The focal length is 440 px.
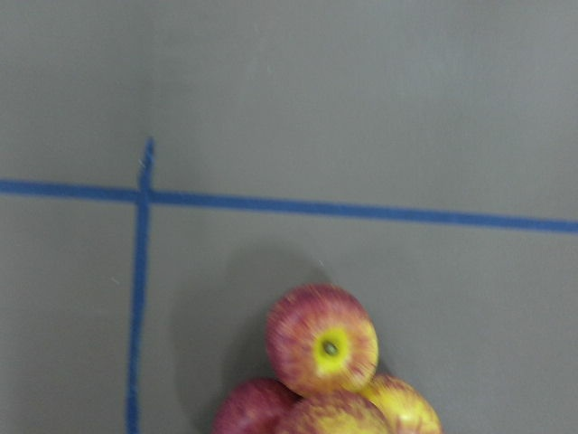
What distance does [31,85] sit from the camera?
27.8cm

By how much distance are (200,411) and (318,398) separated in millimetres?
102

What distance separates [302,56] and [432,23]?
0.099m

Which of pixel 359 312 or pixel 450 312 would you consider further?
pixel 450 312

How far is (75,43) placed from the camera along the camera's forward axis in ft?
0.924

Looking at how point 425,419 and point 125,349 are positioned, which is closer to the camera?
point 425,419

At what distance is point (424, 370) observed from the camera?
0.304 metres

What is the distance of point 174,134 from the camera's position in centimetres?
28.7

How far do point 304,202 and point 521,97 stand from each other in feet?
0.594

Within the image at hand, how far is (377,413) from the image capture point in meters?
0.217

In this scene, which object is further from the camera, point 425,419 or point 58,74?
point 58,74

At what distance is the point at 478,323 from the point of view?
313mm

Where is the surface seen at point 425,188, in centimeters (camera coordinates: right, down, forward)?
(6.9, -2.0, 31.2)

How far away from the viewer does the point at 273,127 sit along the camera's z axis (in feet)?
0.975

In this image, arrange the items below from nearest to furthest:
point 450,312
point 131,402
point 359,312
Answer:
point 359,312 < point 131,402 < point 450,312

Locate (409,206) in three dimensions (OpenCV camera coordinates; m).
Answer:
(0.057, -0.007, 0.309)

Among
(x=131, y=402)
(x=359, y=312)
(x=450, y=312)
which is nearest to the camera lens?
(x=359, y=312)

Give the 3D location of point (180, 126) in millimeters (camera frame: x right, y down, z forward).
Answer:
(-96, -59, 288)

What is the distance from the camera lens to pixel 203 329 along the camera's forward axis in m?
0.282

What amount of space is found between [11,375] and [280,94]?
0.808ft

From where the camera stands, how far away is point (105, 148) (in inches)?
11.05

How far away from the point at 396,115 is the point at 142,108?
0.170 meters

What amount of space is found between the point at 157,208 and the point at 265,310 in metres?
0.096
